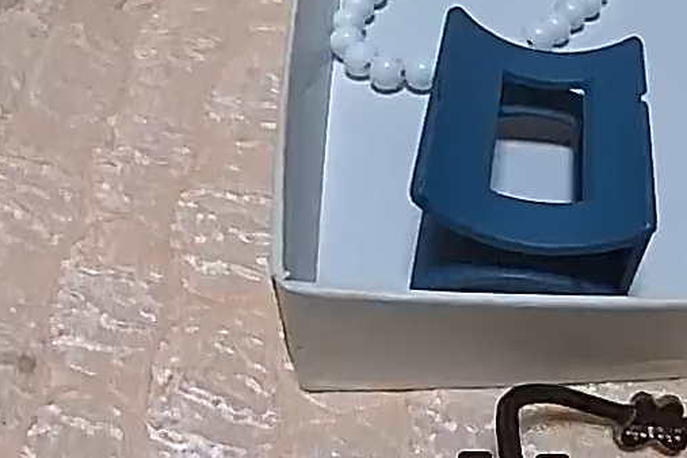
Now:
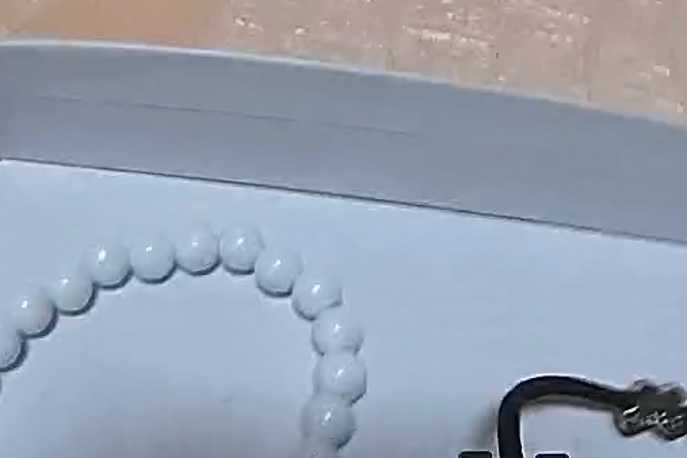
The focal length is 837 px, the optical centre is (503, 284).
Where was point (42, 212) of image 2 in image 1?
out of view
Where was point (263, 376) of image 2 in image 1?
out of view
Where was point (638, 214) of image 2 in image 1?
out of view
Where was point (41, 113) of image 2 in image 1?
out of view
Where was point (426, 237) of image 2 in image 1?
out of view
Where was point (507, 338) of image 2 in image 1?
out of view
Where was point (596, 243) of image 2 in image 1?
out of view
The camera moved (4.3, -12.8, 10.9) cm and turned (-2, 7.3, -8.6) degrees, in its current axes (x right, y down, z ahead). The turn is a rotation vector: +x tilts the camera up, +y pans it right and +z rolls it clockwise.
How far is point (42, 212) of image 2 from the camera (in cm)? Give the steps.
Same point in image 1: out of view, so can't triangulate
Depth ≈ 15.5 cm
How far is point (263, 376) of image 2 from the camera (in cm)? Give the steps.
Same point in image 1: out of view, so can't triangulate
Depth ≈ 15.0 cm
